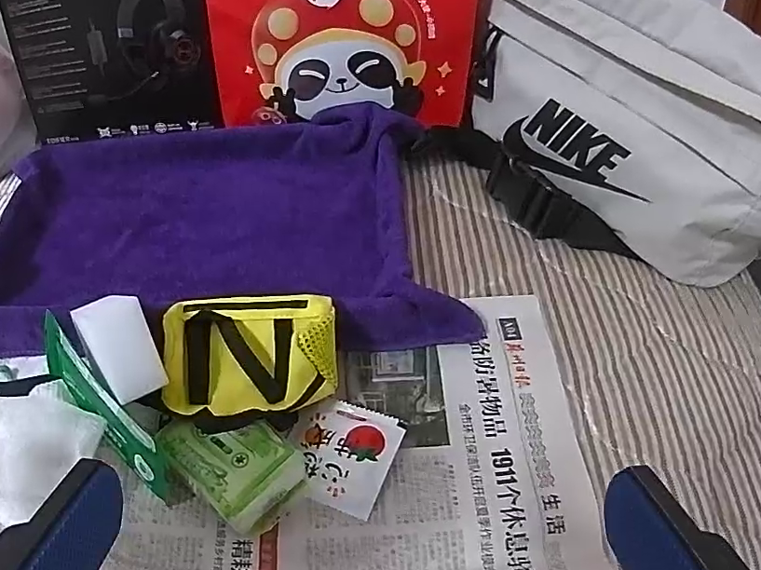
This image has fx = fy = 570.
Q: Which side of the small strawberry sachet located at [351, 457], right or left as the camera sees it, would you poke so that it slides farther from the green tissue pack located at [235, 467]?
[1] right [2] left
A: [2] left
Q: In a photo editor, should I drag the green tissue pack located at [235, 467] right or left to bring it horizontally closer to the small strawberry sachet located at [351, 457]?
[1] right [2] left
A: [1] right
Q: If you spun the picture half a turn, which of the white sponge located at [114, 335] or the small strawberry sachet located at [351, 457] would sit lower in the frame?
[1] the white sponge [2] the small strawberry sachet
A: [1] the white sponge
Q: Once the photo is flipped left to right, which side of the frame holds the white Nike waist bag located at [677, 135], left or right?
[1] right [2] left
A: [2] left
